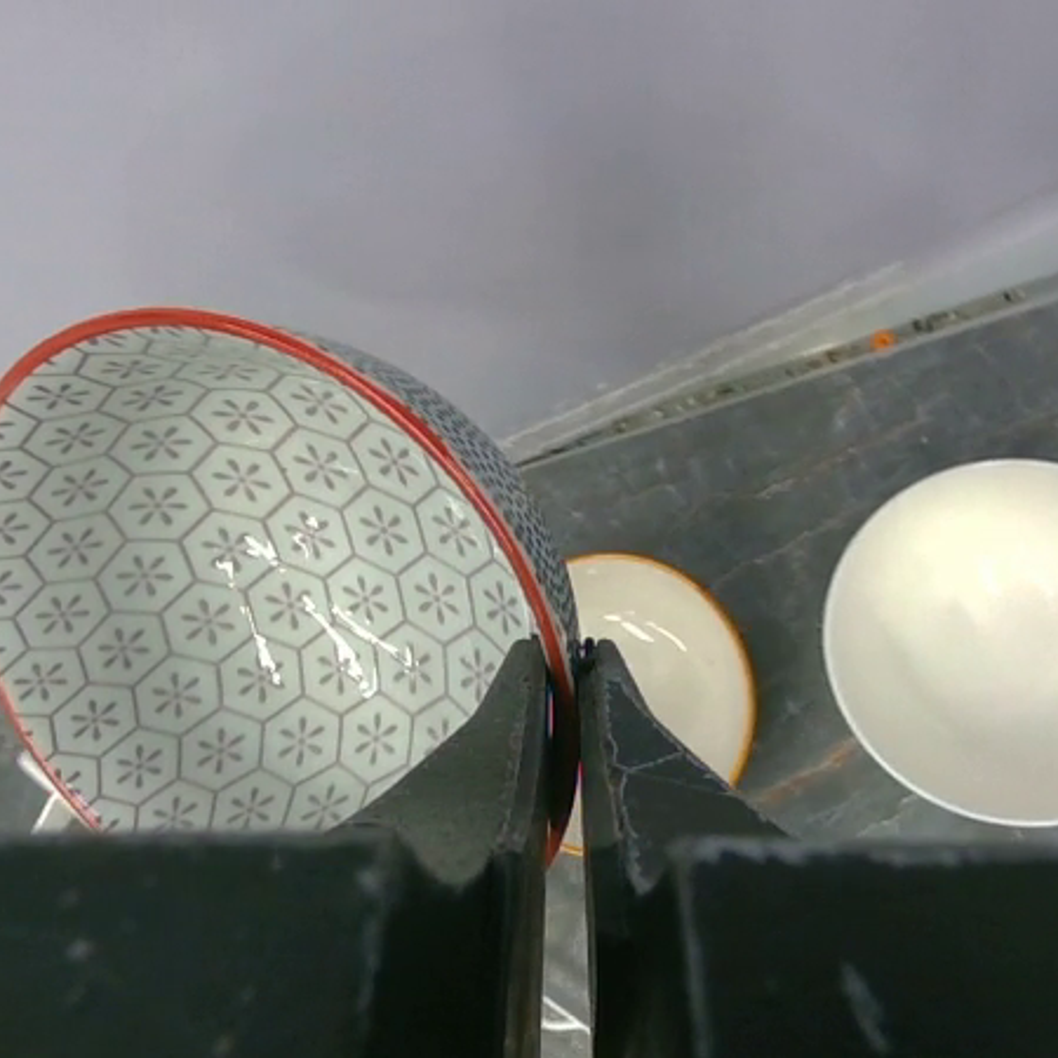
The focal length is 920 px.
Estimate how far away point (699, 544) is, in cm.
39.5
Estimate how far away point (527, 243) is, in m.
0.29
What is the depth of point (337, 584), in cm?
16.0
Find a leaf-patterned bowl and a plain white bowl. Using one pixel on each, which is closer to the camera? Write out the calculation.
Leaf-patterned bowl: at (252, 563), depth ≈ 16.2 cm
Plain white bowl: at (1026, 624), depth ≈ 30.7 cm
Comparison: 16.2 < 30.7
Closer: leaf-patterned bowl
